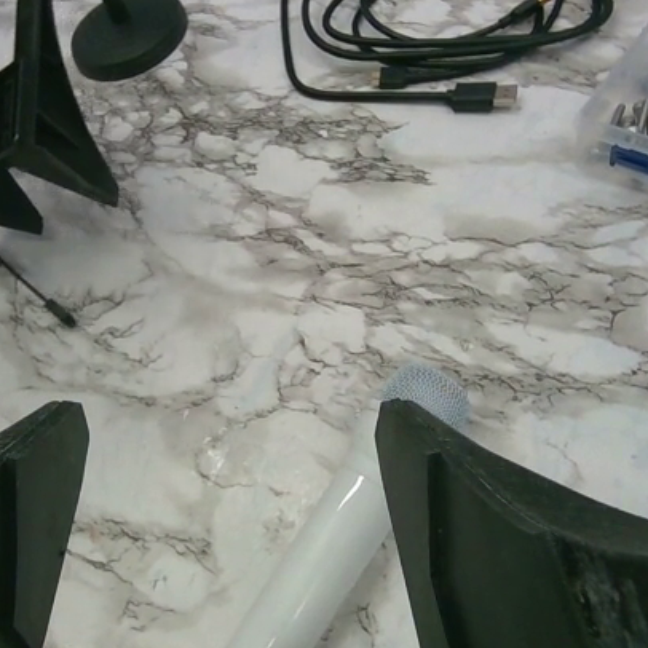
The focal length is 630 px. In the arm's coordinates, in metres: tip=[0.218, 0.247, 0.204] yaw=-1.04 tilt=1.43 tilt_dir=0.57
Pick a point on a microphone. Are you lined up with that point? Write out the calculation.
Microphone: at (345, 530)
Where the gripper would land if lowered straight down: (338, 559)
Error right in the image ≈ 0.005 m
Error up in the image ≈ 0.012 m
Image right, in the arm's axes = (cos(yaw), sin(yaw)) = (cos(-1.04), sin(-1.04)) = (0.506, -0.862)
Image up, in the arm's axes = (-sin(yaw), cos(yaw)) = (0.862, 0.506)
Move = error right × image right + error up × image up = 0.005 × (0.506, -0.862) + 0.012 × (0.862, 0.506) = (0.013, 0.002) m
New position = tip + move = (0.218, 0.247) + (0.013, 0.002) = (0.231, 0.249) m
Distance to move = √(0.013² + 0.002²) = 0.013 m
Lined up (within 0.02 m)? 0.013 < 0.02, so yes
